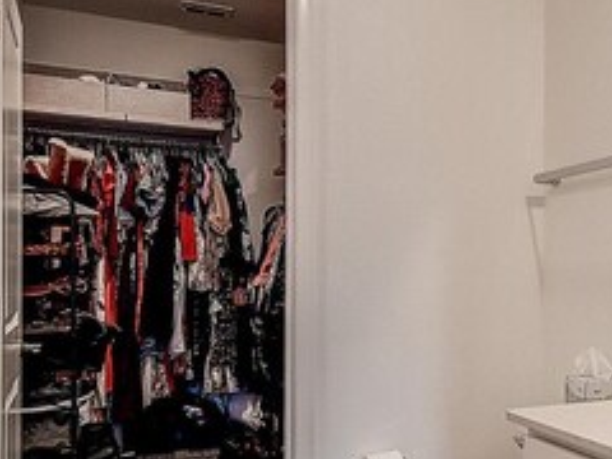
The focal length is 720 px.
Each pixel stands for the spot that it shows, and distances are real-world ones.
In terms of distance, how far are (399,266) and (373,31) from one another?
29.0 inches

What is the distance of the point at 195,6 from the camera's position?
3.84 m

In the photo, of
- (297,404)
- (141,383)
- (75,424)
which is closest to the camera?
(297,404)

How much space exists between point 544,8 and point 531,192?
0.66 metres

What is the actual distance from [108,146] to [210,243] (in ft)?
2.21

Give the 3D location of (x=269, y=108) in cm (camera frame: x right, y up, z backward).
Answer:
(-15, 66, -425)

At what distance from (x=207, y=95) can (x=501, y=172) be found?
2065 mm

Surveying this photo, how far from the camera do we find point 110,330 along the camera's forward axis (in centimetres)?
346

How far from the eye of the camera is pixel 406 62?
2342 millimetres

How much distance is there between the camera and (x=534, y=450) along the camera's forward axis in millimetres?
1502

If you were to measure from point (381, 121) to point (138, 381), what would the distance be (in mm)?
2125

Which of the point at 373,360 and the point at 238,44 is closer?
the point at 373,360

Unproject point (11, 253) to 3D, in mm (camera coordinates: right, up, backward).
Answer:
(-813, -83, -2437)

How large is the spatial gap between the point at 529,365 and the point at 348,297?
2.29ft

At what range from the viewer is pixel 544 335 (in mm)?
2390

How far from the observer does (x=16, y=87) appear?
2623 mm

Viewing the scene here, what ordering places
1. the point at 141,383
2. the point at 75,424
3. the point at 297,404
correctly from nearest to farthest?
the point at 297,404 → the point at 75,424 → the point at 141,383

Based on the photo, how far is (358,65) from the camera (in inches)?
90.5

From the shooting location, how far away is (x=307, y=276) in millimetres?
2211

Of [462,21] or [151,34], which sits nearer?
[462,21]

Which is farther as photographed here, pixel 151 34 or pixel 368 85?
pixel 151 34

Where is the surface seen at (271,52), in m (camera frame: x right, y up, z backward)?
(-0.14, 0.97, -4.29)

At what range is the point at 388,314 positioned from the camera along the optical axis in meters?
2.27
